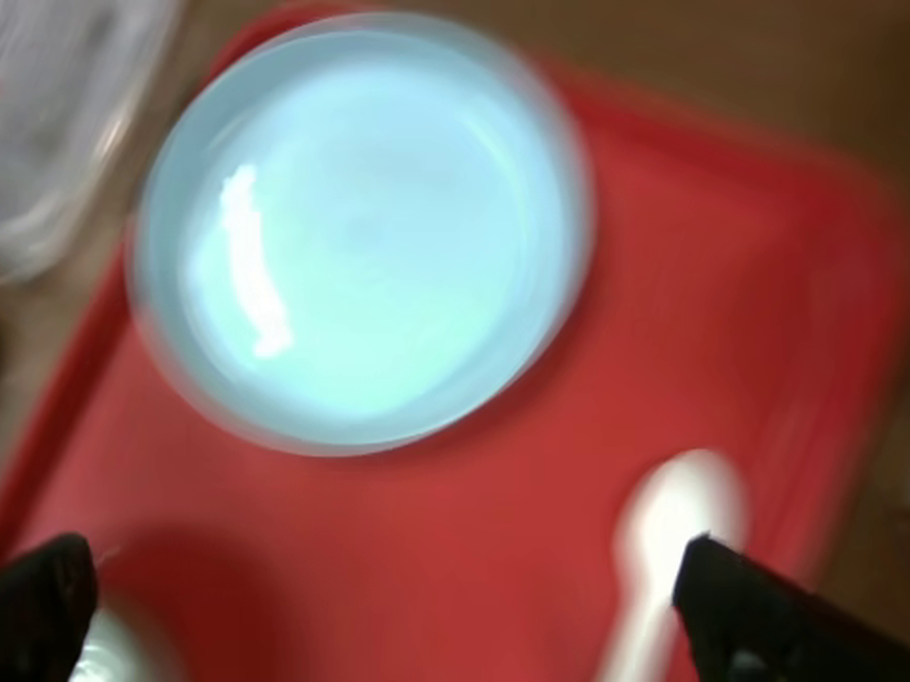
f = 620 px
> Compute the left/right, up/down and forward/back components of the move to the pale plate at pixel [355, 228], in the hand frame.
left 1.5 centimetres; up 0.2 centimetres; forward 19.8 centimetres
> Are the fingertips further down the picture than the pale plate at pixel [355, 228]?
yes
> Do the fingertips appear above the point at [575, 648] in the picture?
yes
